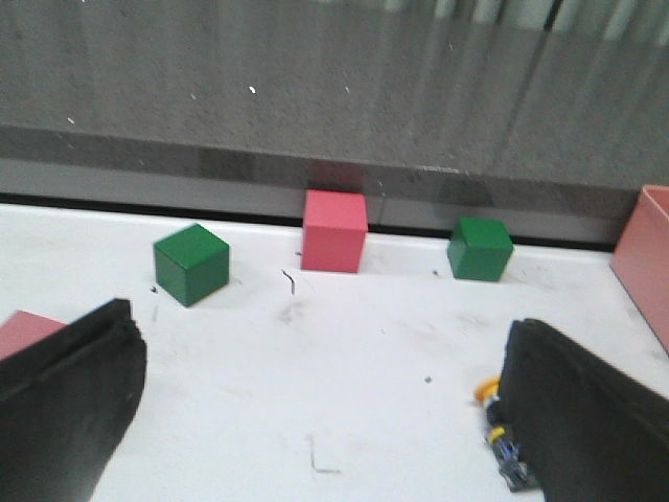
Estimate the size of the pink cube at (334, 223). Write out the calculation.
Real size: about 7.8 cm
Opposite edges: (332, 270), (337, 193)
Apparent size = sqrt((337 - 332)^2 + (270 - 193)^2) = 77 px
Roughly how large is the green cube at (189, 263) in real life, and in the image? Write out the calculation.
Real size: about 7.3 cm
Opposite edges: (157, 282), (226, 242)
Apparent size = sqrt((226 - 157)^2 + (282 - 242)^2) = 80 px
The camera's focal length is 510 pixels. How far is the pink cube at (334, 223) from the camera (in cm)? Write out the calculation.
Depth = focal length * real size / apparent size = 510 * 7.8 / 77 = 51.7 cm
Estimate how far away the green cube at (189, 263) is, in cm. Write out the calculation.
Depth = focal length * real size / apparent size = 510 * 7.3 / 80 = 46.5 cm
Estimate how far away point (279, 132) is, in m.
0.543
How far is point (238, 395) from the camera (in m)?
0.395
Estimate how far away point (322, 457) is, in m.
0.364
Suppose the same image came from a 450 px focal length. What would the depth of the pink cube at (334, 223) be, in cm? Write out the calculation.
Depth = focal length * real size / apparent size = 450 * 7.8 / 77 = 45.6 cm
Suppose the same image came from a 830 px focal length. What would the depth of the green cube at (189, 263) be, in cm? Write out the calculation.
Depth = focal length * real size / apparent size = 830 * 7.3 / 80 = 75.7 cm
